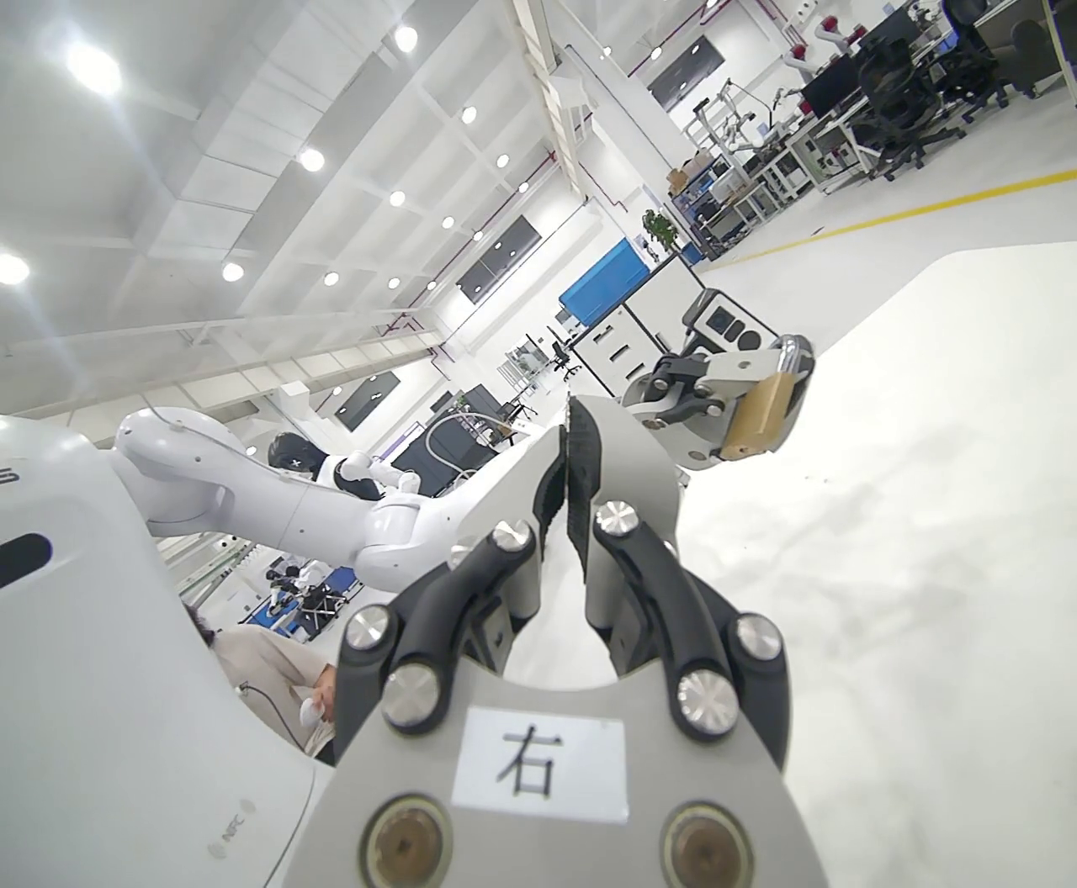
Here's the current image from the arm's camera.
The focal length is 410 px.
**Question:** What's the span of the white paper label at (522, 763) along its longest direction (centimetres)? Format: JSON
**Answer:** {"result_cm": 2.2}

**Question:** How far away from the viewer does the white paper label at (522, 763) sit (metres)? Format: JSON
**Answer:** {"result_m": 0.052}

